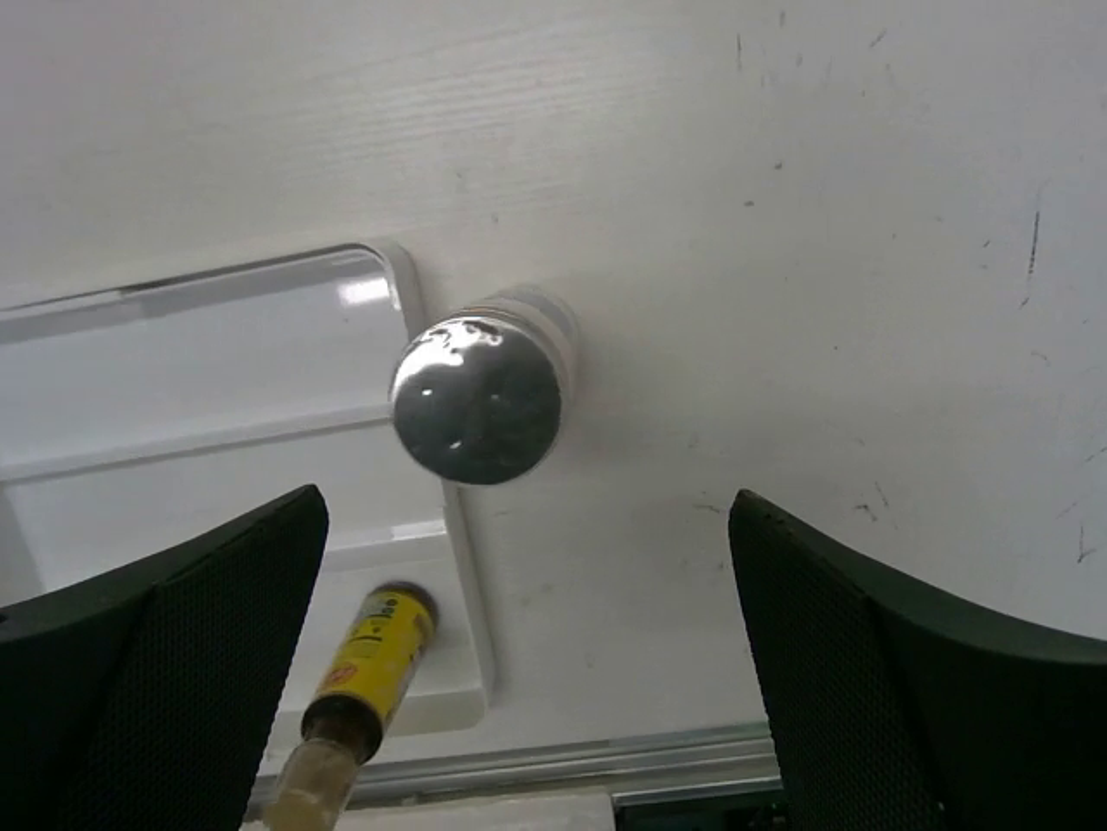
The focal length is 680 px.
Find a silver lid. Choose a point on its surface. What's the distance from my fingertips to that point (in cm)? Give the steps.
Where the fingertips would meet: at (525, 501), depth ≈ 14.9 cm
Silver lid: at (478, 402), depth ≈ 21.4 cm
Ahead = object depth − fingertip depth = 21.4 − 14.9 = 6.5 cm
Right of the fingertips ≈ -1.8 cm
Down from the fingertips ≈ -2.4 cm
Total distance = √(ahead² + right² + down²) = √(6.5² + (-1.8)² + (-2.4)²) = 7.2 cm
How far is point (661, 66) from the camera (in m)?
0.323
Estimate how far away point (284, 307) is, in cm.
35.5
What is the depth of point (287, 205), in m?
0.348
